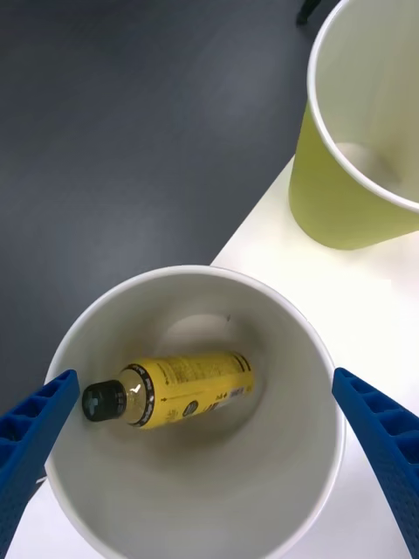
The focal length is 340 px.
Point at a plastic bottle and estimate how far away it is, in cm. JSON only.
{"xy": [179, 389], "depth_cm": 31.1}
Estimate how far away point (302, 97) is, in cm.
128.7
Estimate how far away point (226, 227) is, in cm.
122.8
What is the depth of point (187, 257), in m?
1.219
